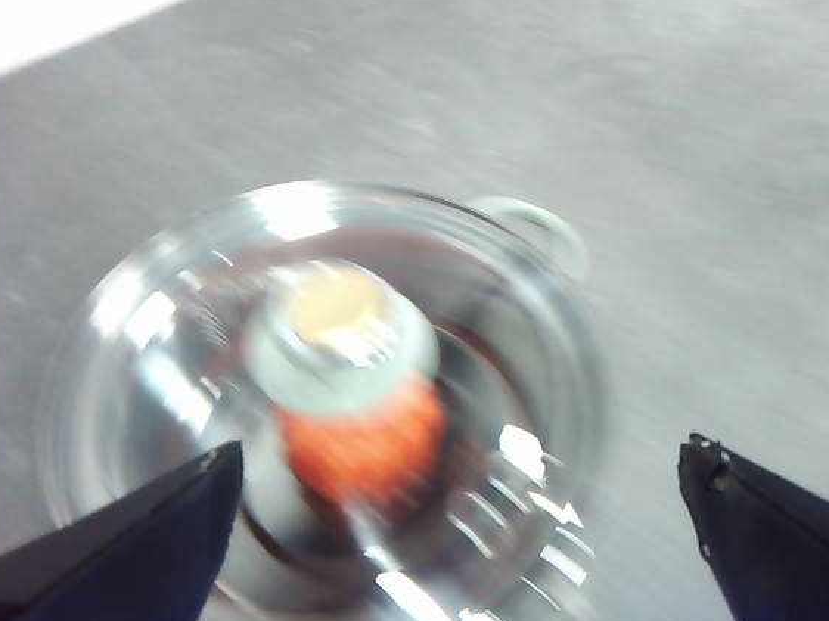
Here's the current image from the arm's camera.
[request] Which side of the fingers is the lid at pixel (292, 602) on, and how far over?
[reply] Left by 1.6 cm
[request] Could you estimate how far the lid at pixel (292, 602) is from the camera?
[reply] 6.3 cm
